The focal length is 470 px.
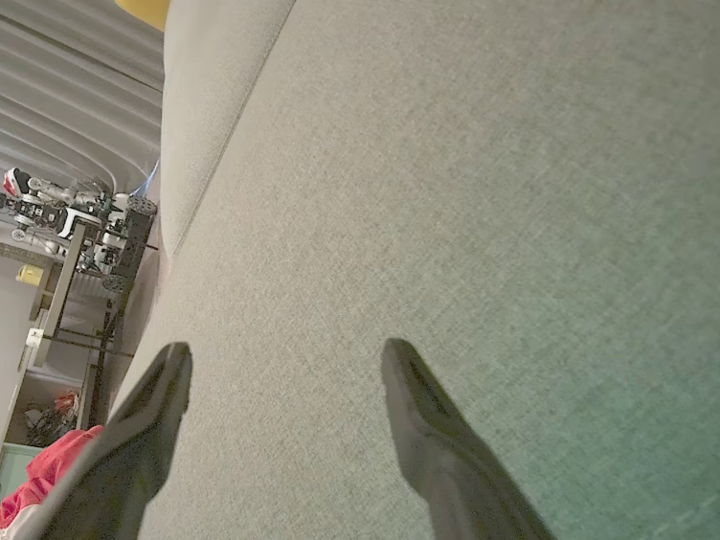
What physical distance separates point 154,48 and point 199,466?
12.702 ft

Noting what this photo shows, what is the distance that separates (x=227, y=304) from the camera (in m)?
0.308

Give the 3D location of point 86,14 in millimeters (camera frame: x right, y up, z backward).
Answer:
(-1903, 1803, -3181)

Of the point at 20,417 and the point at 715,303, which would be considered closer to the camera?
the point at 715,303

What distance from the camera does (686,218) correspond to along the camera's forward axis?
13.2 cm

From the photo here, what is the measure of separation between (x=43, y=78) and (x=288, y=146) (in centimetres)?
399.0

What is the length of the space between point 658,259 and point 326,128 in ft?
0.589

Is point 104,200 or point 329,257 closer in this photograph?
point 329,257

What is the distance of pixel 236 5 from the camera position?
30.31 inches

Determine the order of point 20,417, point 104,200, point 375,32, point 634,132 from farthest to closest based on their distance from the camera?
point 104,200 → point 20,417 → point 375,32 → point 634,132

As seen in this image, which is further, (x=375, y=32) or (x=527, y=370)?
(x=375, y=32)

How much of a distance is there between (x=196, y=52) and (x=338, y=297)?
2.753 ft

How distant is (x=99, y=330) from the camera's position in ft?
9.862

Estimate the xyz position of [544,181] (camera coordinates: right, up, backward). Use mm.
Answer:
(56, 27, -161)

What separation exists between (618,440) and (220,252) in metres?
0.282

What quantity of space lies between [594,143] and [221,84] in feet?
2.136

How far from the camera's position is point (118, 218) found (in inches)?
118.72

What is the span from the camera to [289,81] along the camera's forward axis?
1.108 ft

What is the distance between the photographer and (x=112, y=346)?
2.861 m

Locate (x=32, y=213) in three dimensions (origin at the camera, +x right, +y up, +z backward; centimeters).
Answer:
(-203.0, 37.1, -269.3)

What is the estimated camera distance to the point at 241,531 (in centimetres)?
23.2

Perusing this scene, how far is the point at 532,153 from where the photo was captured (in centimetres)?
16.6

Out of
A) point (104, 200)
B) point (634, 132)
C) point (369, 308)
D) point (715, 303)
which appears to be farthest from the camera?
point (104, 200)
